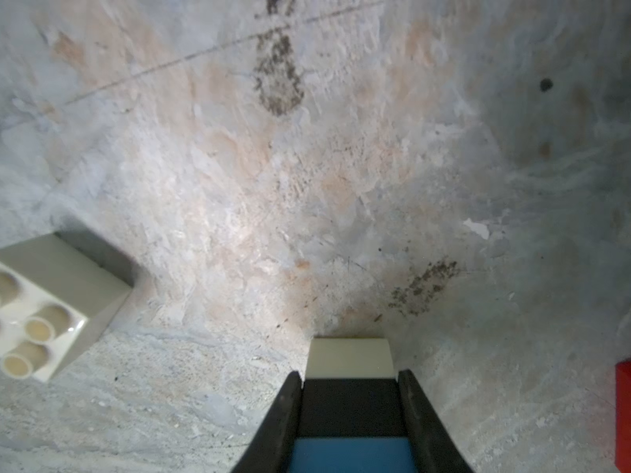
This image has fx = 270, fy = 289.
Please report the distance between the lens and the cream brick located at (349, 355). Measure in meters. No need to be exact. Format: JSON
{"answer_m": 0.10}
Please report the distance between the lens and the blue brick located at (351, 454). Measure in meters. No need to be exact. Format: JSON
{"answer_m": 0.07}
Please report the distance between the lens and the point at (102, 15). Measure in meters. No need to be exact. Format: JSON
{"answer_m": 0.08}
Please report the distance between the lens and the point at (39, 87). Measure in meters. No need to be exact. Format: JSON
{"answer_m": 0.09}
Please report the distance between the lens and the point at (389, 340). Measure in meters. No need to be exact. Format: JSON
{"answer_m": 0.11}
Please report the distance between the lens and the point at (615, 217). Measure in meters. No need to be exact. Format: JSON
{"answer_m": 0.09}
